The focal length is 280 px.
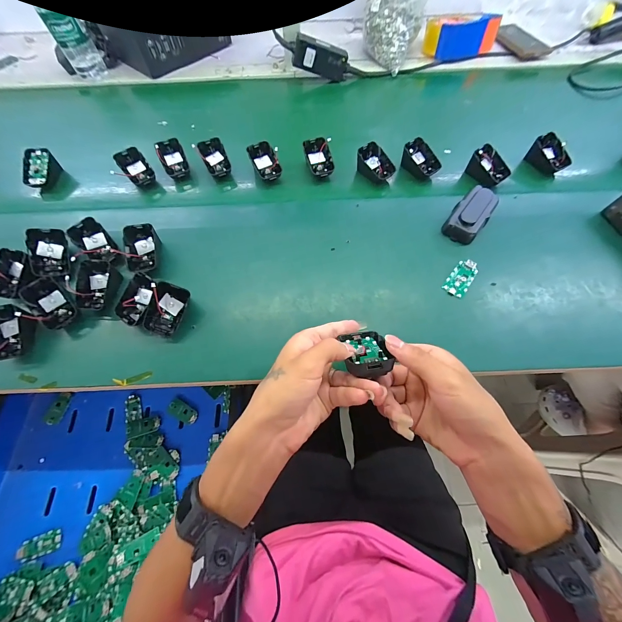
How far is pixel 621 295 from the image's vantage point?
0.40 metres

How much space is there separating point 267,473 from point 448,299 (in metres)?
0.33

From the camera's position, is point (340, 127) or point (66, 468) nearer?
point (66, 468)

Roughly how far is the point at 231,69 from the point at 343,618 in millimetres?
1013

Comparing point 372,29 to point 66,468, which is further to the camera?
point 372,29

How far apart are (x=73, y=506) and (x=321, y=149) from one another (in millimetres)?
782

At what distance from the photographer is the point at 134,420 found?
0.55 meters

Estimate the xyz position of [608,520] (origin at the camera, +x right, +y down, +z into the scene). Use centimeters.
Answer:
(95.6, 67.4, 88.9)

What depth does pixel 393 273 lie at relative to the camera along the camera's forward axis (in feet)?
1.35

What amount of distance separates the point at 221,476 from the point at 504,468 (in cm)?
22.4

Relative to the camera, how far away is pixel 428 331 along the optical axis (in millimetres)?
395

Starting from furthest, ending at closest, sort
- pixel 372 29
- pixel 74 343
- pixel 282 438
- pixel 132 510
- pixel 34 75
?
pixel 34 75
pixel 372 29
pixel 132 510
pixel 74 343
pixel 282 438

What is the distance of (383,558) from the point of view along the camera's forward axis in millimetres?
379

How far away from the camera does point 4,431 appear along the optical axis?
50.9 cm

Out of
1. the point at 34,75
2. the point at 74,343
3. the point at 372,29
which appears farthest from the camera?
the point at 34,75

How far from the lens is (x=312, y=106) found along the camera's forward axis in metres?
0.66

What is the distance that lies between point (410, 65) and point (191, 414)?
94.8cm

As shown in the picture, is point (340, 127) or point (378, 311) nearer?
point (378, 311)

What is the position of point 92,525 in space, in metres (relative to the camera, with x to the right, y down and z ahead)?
(-0.379, 0.372, 0.479)

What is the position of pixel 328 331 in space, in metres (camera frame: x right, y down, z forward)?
(0.018, 0.021, 0.283)

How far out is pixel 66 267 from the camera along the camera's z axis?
41.9 centimetres

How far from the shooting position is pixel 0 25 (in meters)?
0.78

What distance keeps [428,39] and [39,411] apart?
3.834 ft
